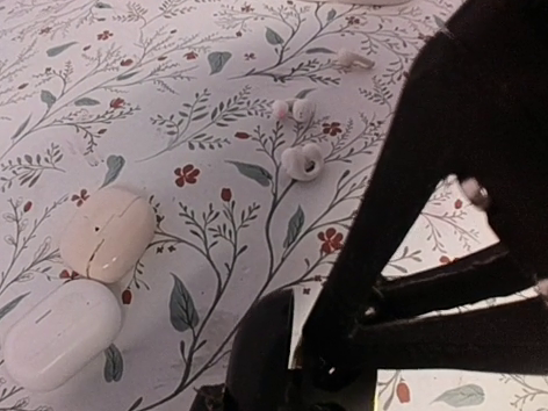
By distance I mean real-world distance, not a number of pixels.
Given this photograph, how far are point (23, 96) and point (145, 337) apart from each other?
236 mm

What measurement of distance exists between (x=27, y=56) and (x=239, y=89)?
0.22m

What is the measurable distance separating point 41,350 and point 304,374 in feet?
0.42

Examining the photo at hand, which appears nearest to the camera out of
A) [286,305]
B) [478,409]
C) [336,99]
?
[286,305]

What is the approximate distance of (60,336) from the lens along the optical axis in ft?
0.51

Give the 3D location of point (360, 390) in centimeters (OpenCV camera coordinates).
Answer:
(2.5, 5.1, 10.1)

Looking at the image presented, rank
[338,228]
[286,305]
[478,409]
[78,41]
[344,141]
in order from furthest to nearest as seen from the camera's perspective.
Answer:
1. [78,41]
2. [344,141]
3. [338,228]
4. [478,409]
5. [286,305]

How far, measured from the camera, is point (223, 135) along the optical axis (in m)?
0.26

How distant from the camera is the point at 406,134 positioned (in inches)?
2.33

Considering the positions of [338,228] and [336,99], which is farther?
[336,99]

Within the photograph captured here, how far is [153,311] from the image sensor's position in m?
0.19

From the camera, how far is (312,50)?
0.32m

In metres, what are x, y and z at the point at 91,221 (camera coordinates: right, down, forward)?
(-0.094, 0.008, 0.190)

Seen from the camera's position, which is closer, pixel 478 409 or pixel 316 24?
pixel 478 409

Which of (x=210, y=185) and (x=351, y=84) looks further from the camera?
(x=351, y=84)

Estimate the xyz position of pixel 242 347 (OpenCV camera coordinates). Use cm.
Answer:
(-0.7, 3.4, 9.2)

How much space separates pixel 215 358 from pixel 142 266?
0.06 meters

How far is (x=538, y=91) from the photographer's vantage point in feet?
0.15

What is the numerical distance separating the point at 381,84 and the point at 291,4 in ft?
0.48

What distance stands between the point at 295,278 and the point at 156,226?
0.262 ft

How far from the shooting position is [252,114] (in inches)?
10.74

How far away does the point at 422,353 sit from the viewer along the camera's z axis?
0.08m

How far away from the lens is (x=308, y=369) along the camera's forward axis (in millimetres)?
98
